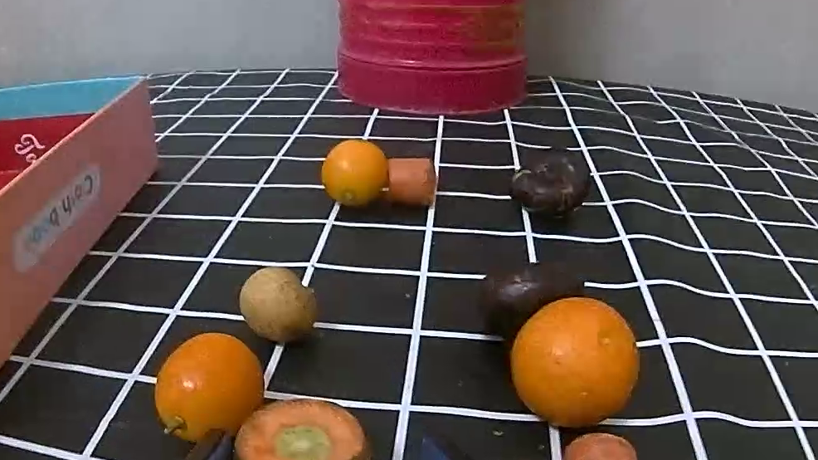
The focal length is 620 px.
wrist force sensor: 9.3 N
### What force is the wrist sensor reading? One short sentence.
The wrist force sensor reads 9.3 N.

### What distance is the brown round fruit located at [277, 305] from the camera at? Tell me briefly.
20.8 centimetres, roughly.

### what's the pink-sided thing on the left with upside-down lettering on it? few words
a coin box

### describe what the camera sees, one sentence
Orange fruits, carrot pieces, a tan round item and dark brown items sit on a black cloth with a white grid, with a pink box on the left and a red ribbed container at the back.

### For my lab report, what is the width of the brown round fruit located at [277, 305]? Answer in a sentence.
My estimate is 2.8 centimetres.

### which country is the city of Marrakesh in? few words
Morocco

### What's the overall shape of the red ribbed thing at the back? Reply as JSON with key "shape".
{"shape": "cylinder"}

